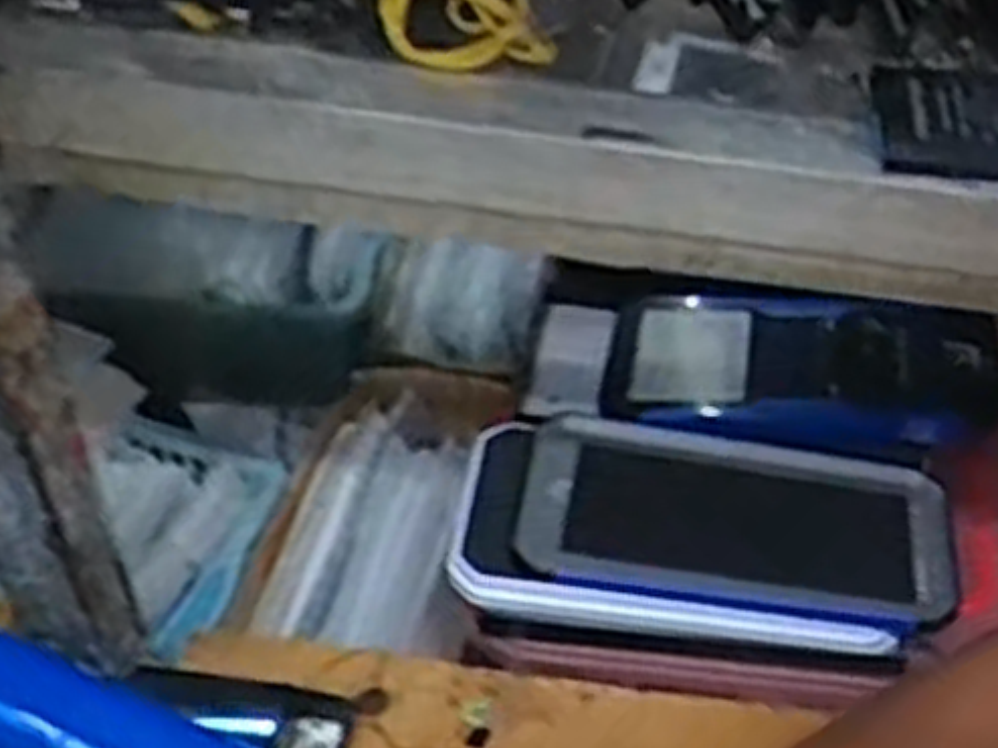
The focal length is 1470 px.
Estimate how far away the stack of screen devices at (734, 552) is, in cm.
59.9
